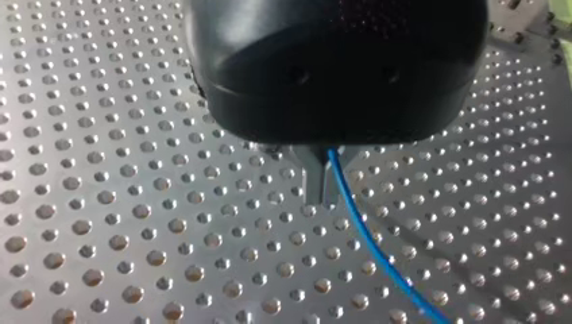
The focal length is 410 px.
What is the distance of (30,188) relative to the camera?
0.689ft

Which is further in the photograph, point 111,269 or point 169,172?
point 169,172

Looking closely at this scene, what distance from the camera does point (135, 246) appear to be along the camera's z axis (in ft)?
0.661

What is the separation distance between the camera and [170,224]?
213mm

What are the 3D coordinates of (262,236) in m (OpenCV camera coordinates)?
(-0.015, 0.033, 0.218)

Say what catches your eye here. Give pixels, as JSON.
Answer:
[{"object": "thin blue cable", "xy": [378, 261]}]

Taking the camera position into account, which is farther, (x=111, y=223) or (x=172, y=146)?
(x=172, y=146)

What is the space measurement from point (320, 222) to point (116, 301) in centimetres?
11.0

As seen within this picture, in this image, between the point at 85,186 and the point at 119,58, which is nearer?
the point at 85,186

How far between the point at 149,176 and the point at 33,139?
0.067m

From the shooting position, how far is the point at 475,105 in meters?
0.326

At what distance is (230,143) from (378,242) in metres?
0.107

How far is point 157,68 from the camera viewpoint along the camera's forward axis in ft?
0.928

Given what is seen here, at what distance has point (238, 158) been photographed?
0.248 m

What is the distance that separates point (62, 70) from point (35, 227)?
0.117m

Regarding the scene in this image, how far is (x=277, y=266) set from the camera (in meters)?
0.209

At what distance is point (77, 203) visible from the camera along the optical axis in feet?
0.691

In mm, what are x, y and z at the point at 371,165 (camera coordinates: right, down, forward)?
(52, -6, 266)
